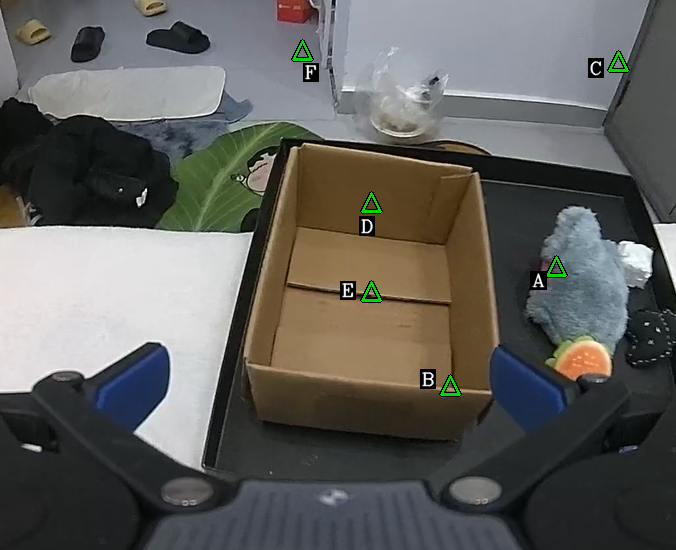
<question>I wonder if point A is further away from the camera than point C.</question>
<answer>No.</answer>
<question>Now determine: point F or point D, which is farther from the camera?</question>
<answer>It's point F.</answer>
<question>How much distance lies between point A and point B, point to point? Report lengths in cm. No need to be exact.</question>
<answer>About 13 cm, straight-line.</answer>
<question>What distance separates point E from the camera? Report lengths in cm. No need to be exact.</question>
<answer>Somewhere near 41 cm.</answer>
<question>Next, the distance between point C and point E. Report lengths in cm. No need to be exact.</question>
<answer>Estimated: 137 cm.</answer>
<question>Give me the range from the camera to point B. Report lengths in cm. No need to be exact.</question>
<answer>It's roughly 36 cm from the lens.</answer>
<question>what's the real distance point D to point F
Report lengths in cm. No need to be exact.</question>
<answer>They're about 136 cm apart.</answer>
